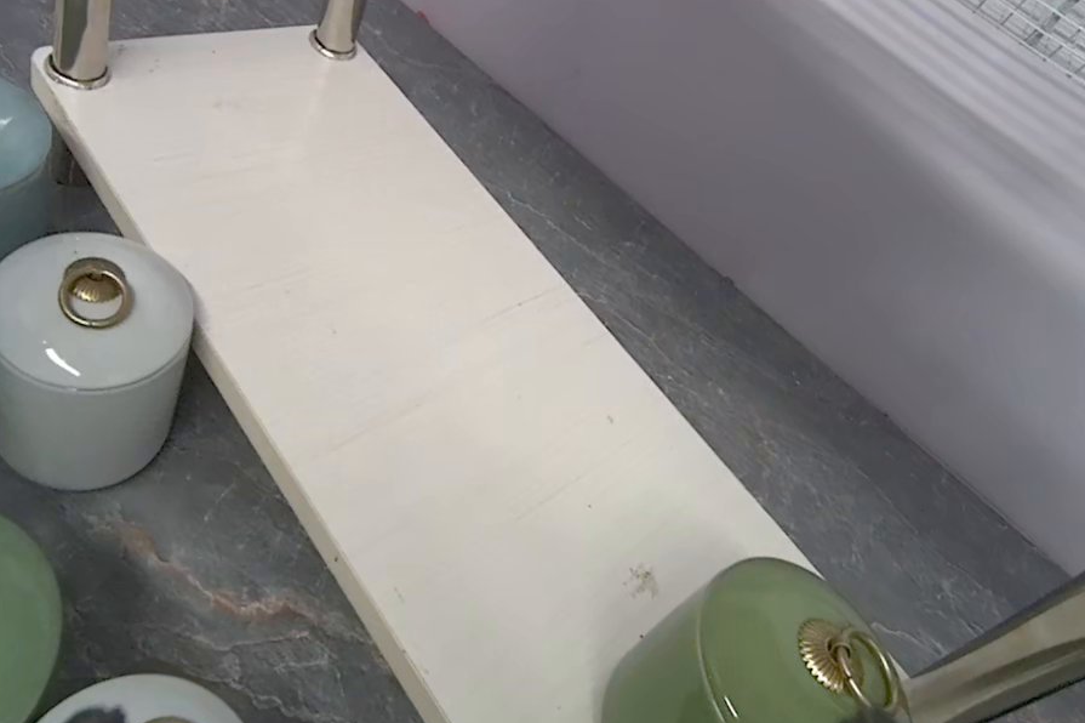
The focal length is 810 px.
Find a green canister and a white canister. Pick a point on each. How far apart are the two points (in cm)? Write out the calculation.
Green canister: pixel (726, 700), depth ≈ 24.5 cm
White canister: pixel (89, 311), depth ≈ 30.7 cm
Offset across the image ≈ 24.7 cm
Depth offset = 30.7 - 24.5 = 6.2 cm
Total distance = sqrt(offset across the image^2 + depth offset^2) = sqrt(24.7^2 + 6.2^2) = 25.5 cm
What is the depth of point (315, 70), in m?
0.504
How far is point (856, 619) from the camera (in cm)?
26.8
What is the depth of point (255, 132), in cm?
44.5
